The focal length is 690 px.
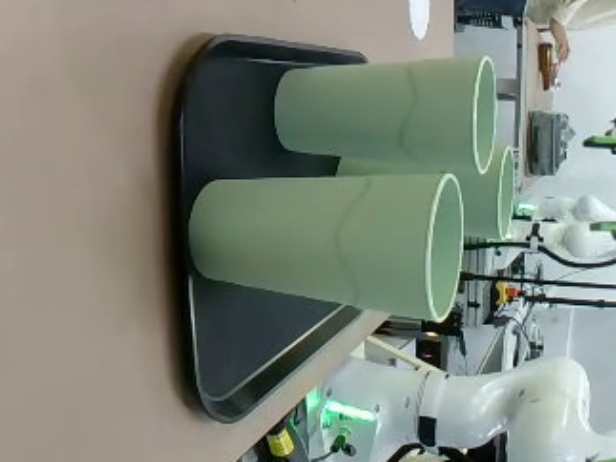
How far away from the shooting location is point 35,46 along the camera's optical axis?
0.285 m

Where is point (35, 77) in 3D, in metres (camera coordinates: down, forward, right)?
(-0.067, 0.287, -0.122)

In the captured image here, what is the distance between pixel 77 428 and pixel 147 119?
0.548ft

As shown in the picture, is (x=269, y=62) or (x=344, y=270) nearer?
(x=344, y=270)

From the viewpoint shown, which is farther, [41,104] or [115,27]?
[115,27]

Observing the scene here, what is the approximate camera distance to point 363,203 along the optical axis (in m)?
0.362

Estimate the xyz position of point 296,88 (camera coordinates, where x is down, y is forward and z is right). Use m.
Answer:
(-0.100, 0.484, -0.009)

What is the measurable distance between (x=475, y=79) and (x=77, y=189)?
25.8 cm

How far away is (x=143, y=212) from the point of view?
378 millimetres

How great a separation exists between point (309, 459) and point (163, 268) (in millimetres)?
574

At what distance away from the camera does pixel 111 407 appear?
35.8cm

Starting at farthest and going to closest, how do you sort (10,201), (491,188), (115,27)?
(491,188) > (115,27) > (10,201)

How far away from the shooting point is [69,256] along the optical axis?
322 millimetres

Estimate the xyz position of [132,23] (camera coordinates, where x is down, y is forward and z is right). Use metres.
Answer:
(-0.108, 0.349, -0.095)

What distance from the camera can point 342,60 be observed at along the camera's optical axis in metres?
0.576

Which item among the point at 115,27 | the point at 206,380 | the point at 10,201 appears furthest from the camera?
the point at 206,380

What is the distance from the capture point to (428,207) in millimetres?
346

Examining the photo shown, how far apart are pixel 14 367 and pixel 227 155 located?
20.8 centimetres

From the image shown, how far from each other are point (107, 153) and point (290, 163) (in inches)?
8.32

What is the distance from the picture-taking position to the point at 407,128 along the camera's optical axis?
1.473 ft

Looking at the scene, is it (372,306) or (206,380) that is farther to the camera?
(206,380)

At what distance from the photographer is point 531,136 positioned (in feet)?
6.847

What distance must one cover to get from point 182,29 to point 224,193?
10.0 cm
